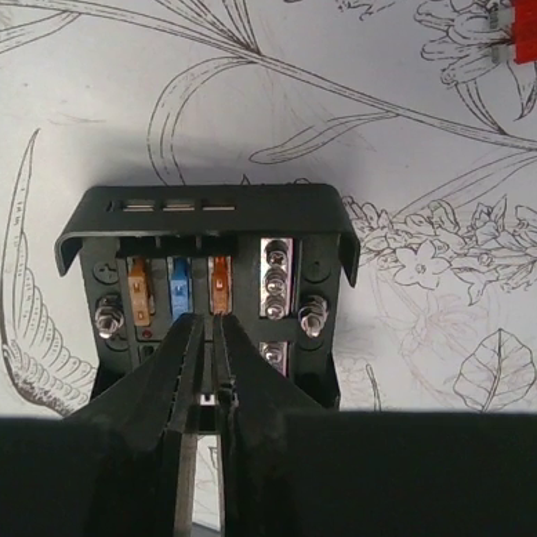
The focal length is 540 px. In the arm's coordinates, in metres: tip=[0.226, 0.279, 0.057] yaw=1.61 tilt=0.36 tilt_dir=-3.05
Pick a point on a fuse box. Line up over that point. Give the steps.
Fuse box: at (258, 253)
Going straight down, the gripper lands at: (198, 284)
Error right in the image ~ 0.018 m
Error up in the image ~ 0.011 m
Image right, in the arm's axes = (cos(yaw), sin(yaw)) = (cos(1.61), sin(1.61)) = (-0.039, 0.999)
Image up, in the arm's axes = (-sin(yaw), cos(yaw)) = (-0.999, -0.039)
Move = error right * image right + error up * image up = 0.018 * (-0.039, 0.999) + 0.011 * (-0.999, -0.039) = (-0.012, 0.018) m
Target = tip + move = (0.226, 0.279) + (-0.012, 0.018) = (0.214, 0.297) m
Length of the move = sqrt((-0.012)**2 + 0.018**2) = 0.022 m
Lined up before the move (within 0.02 m)? 0.022 >= 0.02, so no
